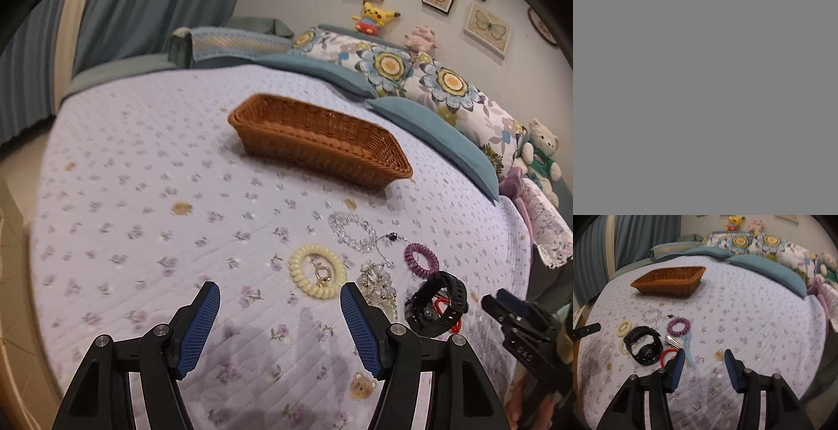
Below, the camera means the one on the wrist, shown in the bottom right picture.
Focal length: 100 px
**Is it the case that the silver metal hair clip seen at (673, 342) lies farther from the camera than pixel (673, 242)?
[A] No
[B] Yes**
[A] No

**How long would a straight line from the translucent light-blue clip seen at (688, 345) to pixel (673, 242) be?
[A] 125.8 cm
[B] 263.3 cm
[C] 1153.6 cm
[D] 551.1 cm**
[B] 263.3 cm

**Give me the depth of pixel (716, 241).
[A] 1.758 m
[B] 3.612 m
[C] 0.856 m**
[C] 0.856 m

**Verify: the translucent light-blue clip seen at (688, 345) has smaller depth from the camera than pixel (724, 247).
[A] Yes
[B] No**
[A] Yes

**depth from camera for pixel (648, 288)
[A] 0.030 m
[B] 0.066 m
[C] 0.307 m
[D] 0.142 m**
[C] 0.307 m

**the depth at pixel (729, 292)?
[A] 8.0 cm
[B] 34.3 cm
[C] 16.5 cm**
[B] 34.3 cm

